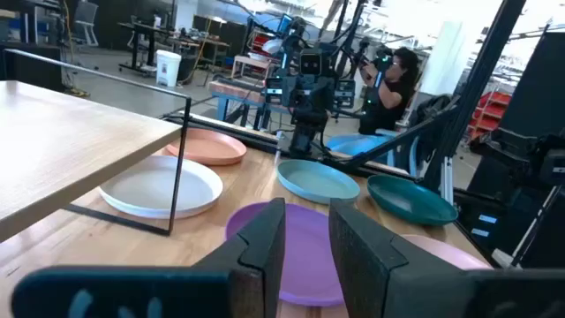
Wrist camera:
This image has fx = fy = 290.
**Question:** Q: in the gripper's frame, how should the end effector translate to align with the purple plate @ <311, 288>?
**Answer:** Right 2.1 centimeters, then down 19.8 centimeters

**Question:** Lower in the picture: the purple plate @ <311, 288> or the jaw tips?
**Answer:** The purple plate @ <311, 288>

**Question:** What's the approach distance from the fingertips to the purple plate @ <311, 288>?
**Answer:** 16.7 centimeters

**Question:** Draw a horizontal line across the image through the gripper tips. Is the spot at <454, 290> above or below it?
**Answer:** Below

